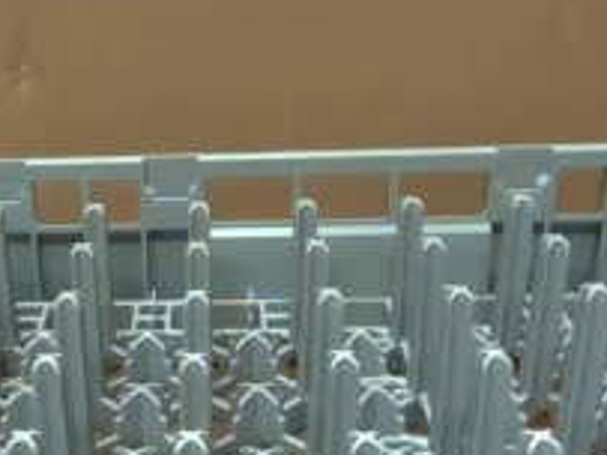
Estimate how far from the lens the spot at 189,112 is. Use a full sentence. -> The camera sees the spot at 189,112 at a depth of 59.0 centimeters.
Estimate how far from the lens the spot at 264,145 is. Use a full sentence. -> The camera sees the spot at 264,145 at a depth of 59.8 centimeters.
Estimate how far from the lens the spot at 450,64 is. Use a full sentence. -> The camera sees the spot at 450,64 at a depth of 58.9 centimeters.
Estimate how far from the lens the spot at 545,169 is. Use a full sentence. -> The camera sees the spot at 545,169 at a depth of 54.5 centimeters.
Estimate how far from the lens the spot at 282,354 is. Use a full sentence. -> The camera sees the spot at 282,354 at a depth of 50.8 centimeters.
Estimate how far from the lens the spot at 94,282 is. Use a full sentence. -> The camera sees the spot at 94,282 at a depth of 48.7 centimeters.
